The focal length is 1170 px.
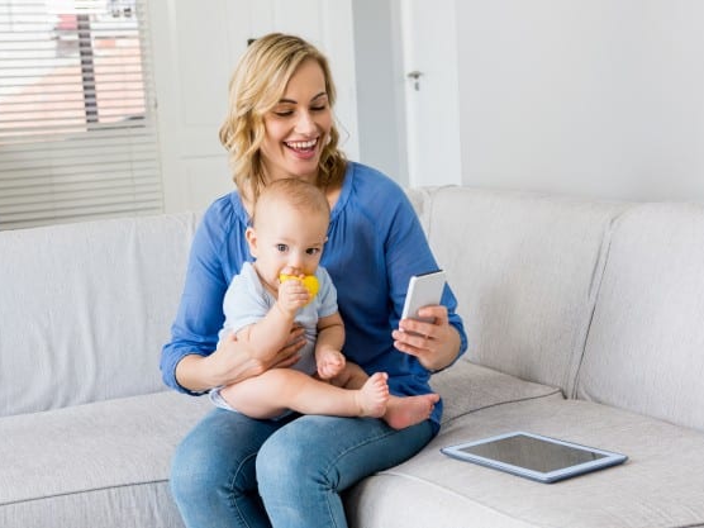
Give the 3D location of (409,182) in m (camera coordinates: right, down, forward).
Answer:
(0.26, -0.37, 5.34)

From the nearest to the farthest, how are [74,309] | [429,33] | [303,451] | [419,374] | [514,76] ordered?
[303,451]
[419,374]
[74,309]
[514,76]
[429,33]

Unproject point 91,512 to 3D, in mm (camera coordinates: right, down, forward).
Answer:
(-446, 425, 1999)

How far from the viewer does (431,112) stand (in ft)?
16.6

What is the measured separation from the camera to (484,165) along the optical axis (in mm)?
3313

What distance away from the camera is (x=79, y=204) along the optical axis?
16.9 ft

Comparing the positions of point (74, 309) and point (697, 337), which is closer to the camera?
point (697, 337)

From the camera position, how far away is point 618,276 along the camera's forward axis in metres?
2.31

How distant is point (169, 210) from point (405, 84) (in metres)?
1.21

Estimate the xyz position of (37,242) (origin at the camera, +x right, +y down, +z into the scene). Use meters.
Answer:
(-0.70, -0.05, 2.59)

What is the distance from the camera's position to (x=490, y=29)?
10.6 feet

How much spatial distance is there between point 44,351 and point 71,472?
56 cm

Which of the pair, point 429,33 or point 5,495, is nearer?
point 5,495

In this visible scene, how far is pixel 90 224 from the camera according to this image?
2.68m

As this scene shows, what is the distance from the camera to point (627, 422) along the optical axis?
2112 mm

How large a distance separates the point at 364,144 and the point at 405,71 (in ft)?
1.25

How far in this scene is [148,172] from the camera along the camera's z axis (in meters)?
5.21

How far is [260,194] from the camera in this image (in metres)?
2.15

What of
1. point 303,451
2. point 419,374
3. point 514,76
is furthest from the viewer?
point 514,76

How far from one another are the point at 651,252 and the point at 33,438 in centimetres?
124

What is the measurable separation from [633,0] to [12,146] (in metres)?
3.17

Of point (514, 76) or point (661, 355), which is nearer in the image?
point (661, 355)

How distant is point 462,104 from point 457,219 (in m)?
0.72
